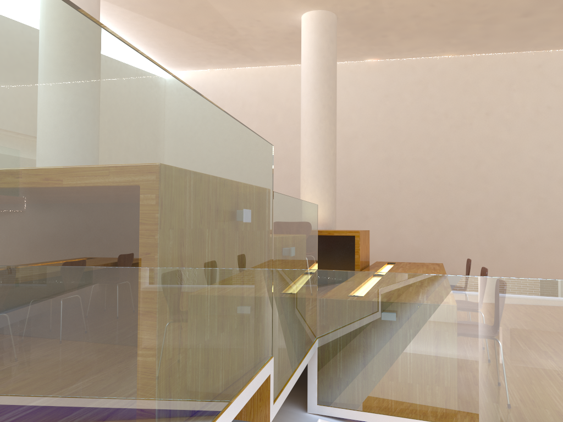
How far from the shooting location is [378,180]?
23.4 feet

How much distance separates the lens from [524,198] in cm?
656

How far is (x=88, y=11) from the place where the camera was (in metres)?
3.58

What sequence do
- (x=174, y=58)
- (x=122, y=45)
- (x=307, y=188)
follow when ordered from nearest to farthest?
(x=122, y=45) < (x=307, y=188) < (x=174, y=58)

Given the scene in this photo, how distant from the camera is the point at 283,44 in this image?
6756 mm

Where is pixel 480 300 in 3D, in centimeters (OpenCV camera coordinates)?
(102, 46, 249)

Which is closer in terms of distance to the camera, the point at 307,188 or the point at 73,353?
the point at 73,353

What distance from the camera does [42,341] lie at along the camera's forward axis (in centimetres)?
59

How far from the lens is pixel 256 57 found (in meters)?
7.31

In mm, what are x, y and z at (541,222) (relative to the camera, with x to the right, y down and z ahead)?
(3467, 157, 6494)

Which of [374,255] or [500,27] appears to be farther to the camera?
[374,255]

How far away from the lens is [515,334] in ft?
7.95

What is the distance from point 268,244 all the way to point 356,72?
6111mm

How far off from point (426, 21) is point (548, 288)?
14.6 ft

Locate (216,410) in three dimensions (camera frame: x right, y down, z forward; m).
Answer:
(-0.16, 0.49, 1.19)

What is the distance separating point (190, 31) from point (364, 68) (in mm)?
2588

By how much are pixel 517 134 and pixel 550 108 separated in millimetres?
519

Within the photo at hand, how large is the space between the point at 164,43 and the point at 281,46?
1.65 metres

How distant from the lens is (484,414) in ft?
8.08

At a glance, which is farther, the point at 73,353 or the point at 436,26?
the point at 436,26

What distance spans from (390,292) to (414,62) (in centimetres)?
526

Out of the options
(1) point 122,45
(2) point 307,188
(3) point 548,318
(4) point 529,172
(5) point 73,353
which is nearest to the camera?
(5) point 73,353

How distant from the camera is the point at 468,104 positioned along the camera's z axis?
6.81 meters
